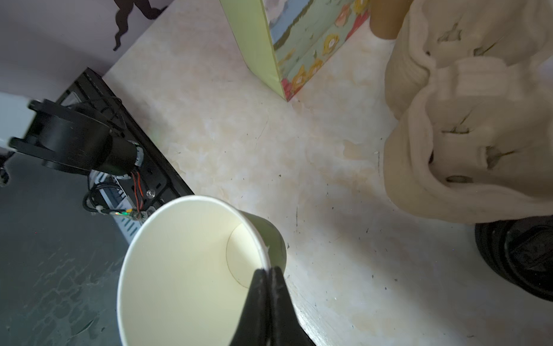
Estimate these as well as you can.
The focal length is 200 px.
> i need the depth for the point at column 202, row 185
Round it.
Around 13 in
> i need the depth for the point at column 30, row 65
Round it.
Around 16 in
> i need the depth for the point at column 388, row 334
Round it.
Around 10 in
> i need the depth for the point at column 329, row 204
Round it.
Around 12 in
> i need the depth for the point at column 297, row 215
Round it.
Around 12 in
> i need the depth for the point at column 291, row 59
Round it.
Around 11 in
> If you stretched a string from the point at column 183, row 111 straight to the point at column 202, row 185, how long would it be? Round it.
Around 6 in
> Estimate the camera's range to the point at column 183, row 111. Round it.
Around 15 in
